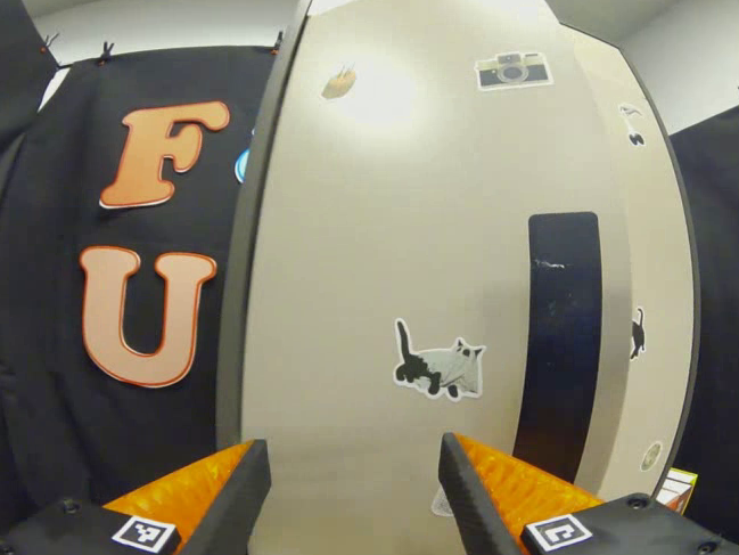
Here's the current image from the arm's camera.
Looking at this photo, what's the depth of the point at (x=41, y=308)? approx. 53.6 cm
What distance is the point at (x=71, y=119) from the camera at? approx. 59.4 cm
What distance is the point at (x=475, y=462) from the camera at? approx. 11.8 cm
